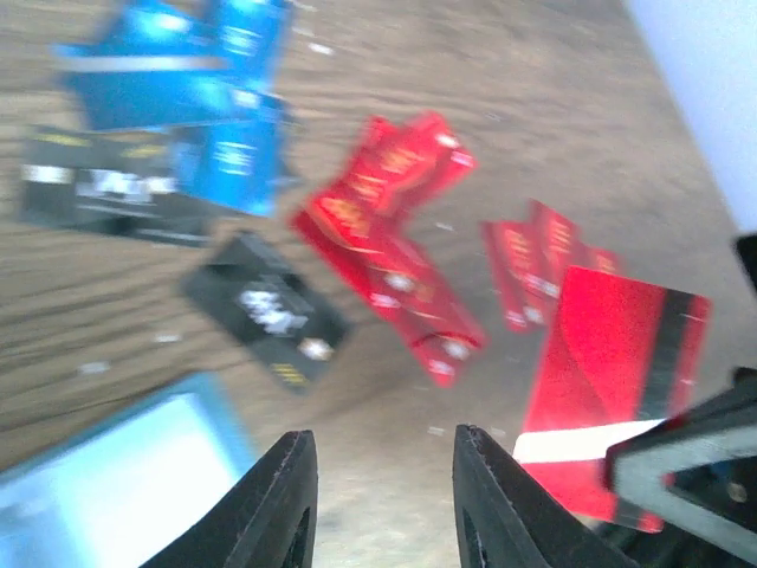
If a vertical line swept across the image from right to left, which would it hit last: the blue VIP card at <107, 499> or the black card at <248, 289>?
the blue VIP card
If the black card at <248, 289> slides left in the image, does the sideways gap between it and the red credit card at <627, 337> get smaller?
no
Is the claim 'the blue VIP card at <107, 499> is not on the left side of the photo' correct?
no
If the image were cropped to keep only x >= width / 2, would the red credit card at <627, 337> be cut out?
no
